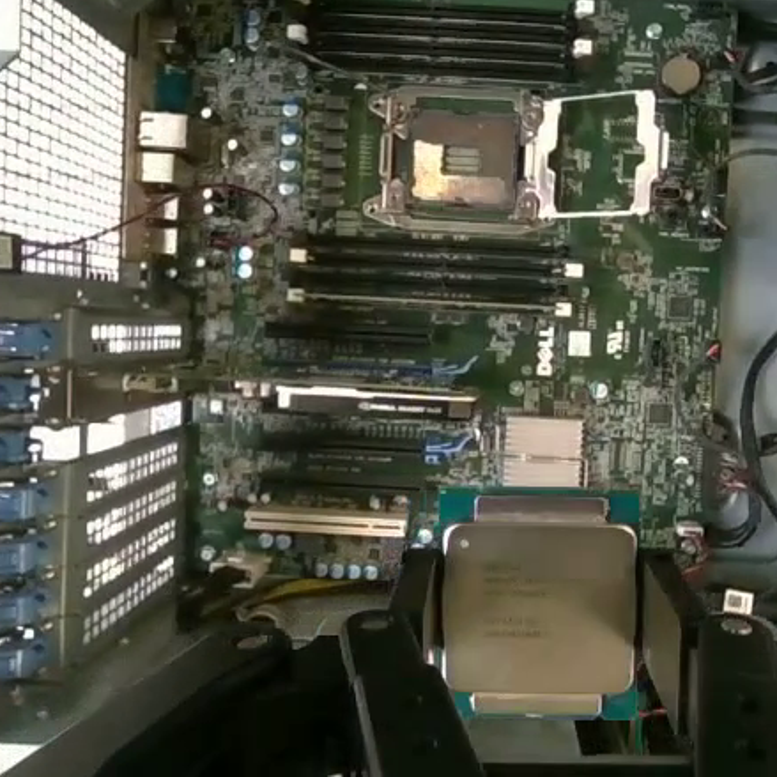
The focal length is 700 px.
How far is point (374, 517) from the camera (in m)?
0.372
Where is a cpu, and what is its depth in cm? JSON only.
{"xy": [540, 609], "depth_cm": 15.5}
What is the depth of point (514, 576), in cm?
15.5
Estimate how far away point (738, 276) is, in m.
0.394
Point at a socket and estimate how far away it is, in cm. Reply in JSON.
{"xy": [450, 163], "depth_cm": 37.4}
